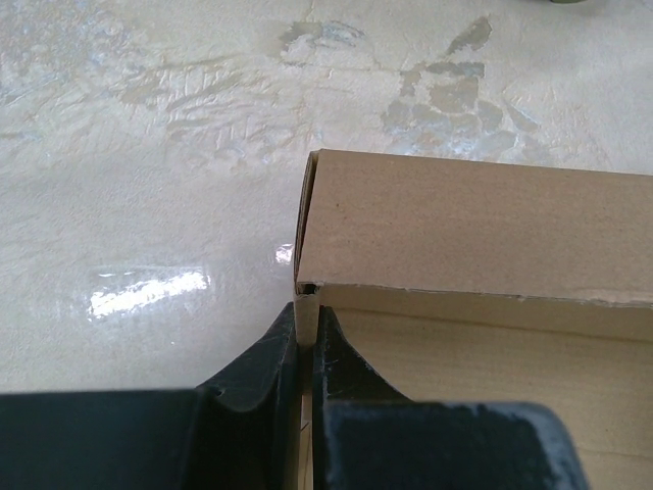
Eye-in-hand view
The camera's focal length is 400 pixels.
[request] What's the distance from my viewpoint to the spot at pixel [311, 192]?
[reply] 11 centimetres
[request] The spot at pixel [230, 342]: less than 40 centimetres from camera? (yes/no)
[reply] yes
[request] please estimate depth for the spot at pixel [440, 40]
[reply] 22 centimetres
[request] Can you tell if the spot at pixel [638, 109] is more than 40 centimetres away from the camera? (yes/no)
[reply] no
